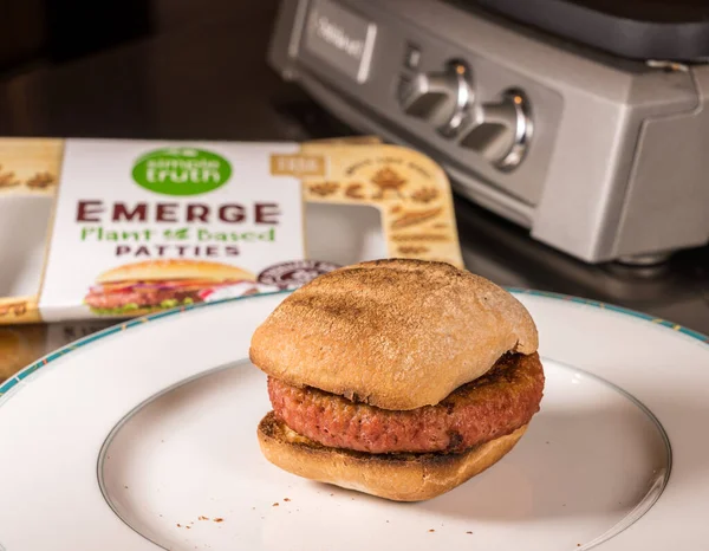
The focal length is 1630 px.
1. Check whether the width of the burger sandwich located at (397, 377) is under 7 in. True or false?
true
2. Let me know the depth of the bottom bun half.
23.4 in
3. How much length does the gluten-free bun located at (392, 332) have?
4.1 in
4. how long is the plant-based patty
3.8 in
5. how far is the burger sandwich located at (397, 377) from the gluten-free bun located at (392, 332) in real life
0.7 in
